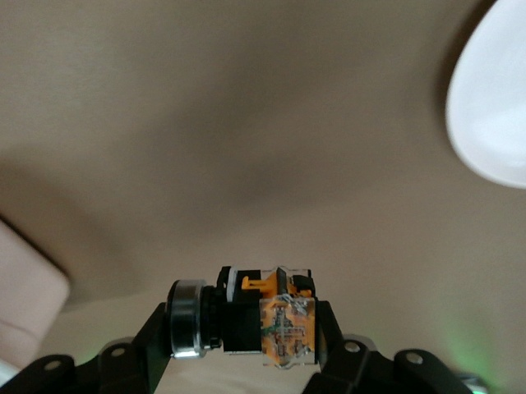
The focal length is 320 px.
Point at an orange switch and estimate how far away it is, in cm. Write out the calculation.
Location: (267, 315)
Edges: (271, 273), (300, 363)
Size in pixels = sqrt((300 - 271)^2 + (363 - 273)^2) = 95 px
True size ≈ 4.1 cm
Depth = focal length * true size / size in pixels = 320 * 4.1 / 95 = 13.8 cm
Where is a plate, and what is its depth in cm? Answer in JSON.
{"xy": [493, 107], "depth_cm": 24.1}
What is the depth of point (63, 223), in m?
0.400
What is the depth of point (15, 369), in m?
0.358
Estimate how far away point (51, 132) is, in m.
0.313
